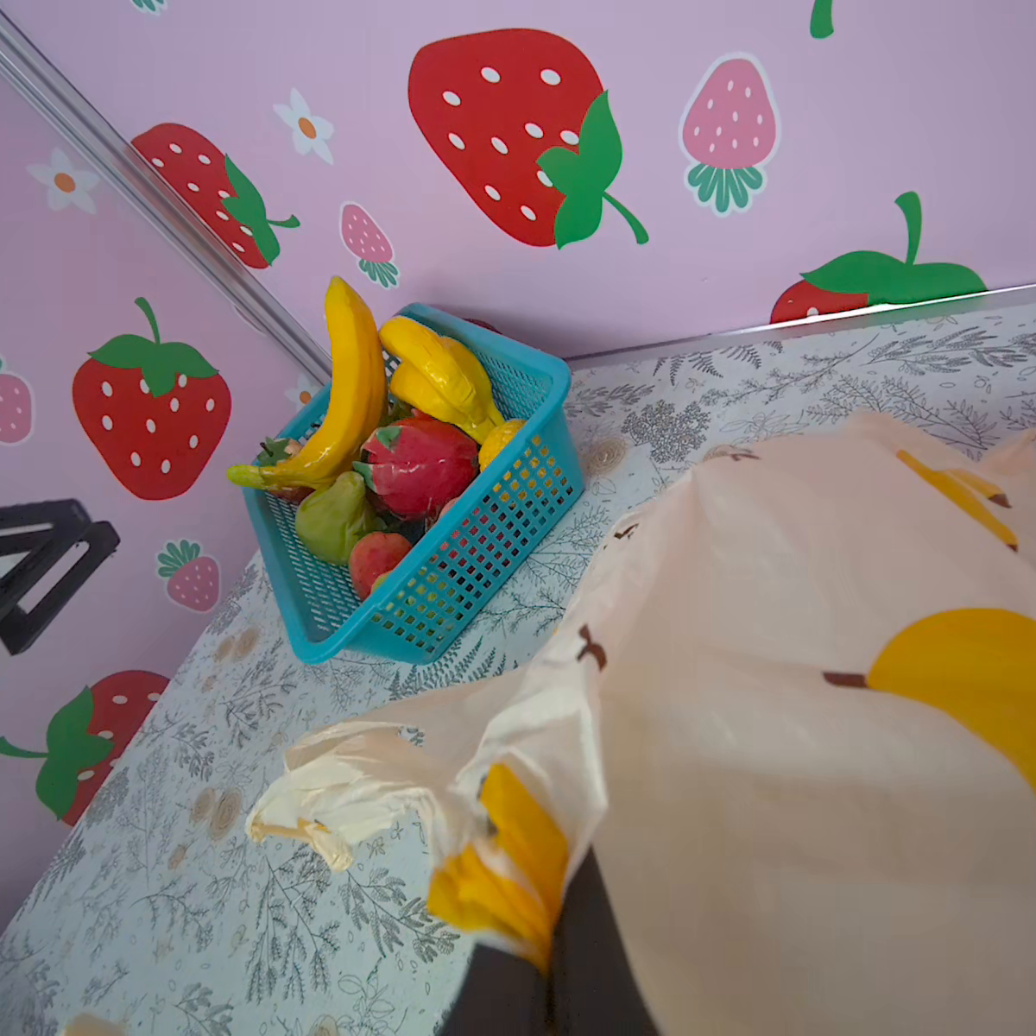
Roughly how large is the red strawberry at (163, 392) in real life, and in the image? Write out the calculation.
Actual span ≈ 16.4 cm
Edges: (101, 455), (200, 355)
Span in the image = √((200 − 101)² + (455 − 355)²) = 141 px
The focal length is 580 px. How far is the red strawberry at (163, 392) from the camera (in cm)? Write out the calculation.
Distance from the camera = focal length × actual span ÷ span in the image = 580 × 16.4 ÷ 141 = 67.5 cm
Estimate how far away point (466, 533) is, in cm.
40.2
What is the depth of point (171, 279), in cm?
73.1
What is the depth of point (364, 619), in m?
0.369
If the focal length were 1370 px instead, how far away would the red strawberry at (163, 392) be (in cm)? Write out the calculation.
Distance from the camera = focal length × actual span ÷ span in the image = 1370 × 16.4 ÷ 141 = 159.3 cm
